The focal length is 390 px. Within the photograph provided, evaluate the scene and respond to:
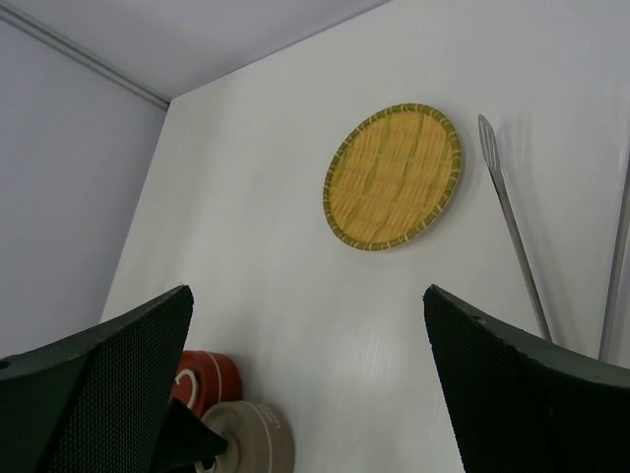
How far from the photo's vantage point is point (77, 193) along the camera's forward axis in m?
0.924

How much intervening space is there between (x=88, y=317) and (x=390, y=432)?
0.862m

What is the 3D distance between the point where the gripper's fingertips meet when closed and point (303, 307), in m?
0.347

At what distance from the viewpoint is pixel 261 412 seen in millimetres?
436

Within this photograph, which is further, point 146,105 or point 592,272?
point 146,105

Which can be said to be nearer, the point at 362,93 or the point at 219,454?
the point at 219,454

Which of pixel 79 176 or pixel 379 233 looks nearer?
pixel 379 233

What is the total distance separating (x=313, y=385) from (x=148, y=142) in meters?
0.865

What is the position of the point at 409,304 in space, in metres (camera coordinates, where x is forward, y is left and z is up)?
(0.394, -0.096, -0.066)

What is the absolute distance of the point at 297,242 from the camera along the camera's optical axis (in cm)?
53.1

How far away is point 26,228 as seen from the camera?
85.2cm

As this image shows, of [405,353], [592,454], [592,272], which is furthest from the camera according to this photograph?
[405,353]

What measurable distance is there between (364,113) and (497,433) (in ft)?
1.572

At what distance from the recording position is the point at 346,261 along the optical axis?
0.465 m

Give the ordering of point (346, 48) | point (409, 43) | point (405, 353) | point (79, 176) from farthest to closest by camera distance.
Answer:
1. point (79, 176)
2. point (346, 48)
3. point (409, 43)
4. point (405, 353)

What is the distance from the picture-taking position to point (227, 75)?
835 millimetres

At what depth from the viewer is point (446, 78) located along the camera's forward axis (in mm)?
444

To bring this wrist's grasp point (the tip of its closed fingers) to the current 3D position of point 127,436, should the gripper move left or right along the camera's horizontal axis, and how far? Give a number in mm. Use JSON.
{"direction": "left", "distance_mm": 45}

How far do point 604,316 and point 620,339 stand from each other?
0.058 ft

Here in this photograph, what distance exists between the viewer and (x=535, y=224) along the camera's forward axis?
33.5 centimetres

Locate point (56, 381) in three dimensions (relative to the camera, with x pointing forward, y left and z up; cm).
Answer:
(7.1, 4.8, -2.6)

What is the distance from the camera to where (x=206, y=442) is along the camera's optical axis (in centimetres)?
39.3

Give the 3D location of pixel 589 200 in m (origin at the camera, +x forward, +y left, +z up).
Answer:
(0.313, -0.225, 0.032)

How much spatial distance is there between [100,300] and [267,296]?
645 millimetres

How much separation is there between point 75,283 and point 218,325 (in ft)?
1.782

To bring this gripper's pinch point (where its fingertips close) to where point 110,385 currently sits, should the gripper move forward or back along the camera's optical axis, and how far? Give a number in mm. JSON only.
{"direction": "back", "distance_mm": 59}

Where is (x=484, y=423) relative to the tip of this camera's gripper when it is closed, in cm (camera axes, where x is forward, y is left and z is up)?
(-5.2, -4.7, -2.7)
